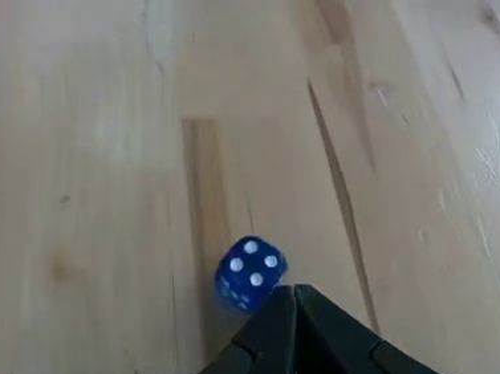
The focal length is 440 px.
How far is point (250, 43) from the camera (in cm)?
15.4
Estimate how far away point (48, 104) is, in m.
0.133
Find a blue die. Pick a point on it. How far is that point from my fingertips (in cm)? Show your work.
Where the fingertips would meet: at (300, 311), depth: about 10.9 cm
Blue die: at (253, 265), depth: about 10.2 cm
Forward = object depth - fingertip depth = 10.2 - 10.9 = -0.7 cm
Right of the fingertips: about -1.2 cm
Down from the fingertips: about -1.2 cm
Straight-line distance = sqrt(forward^2 + right^2 + down^2) = sqrt((-0.7)^2 + (-1.2)^2 + (-1.2)^2) = 1.8 cm
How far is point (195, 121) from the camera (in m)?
0.136
